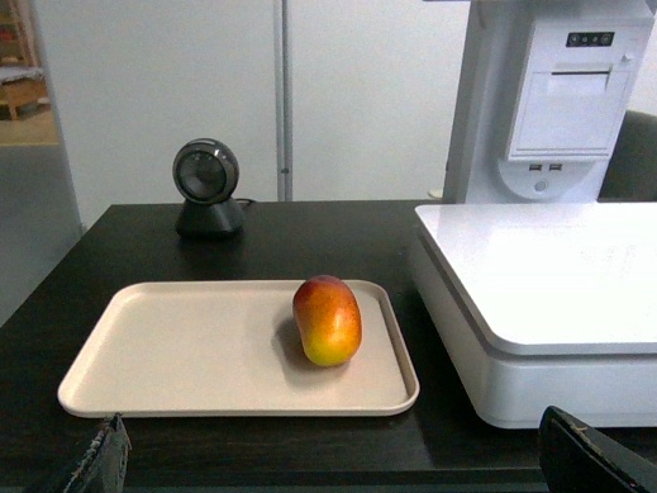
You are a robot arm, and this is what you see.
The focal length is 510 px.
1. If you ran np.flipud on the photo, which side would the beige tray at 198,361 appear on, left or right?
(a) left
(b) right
a
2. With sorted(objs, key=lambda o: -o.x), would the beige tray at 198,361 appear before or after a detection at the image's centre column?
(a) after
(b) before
a
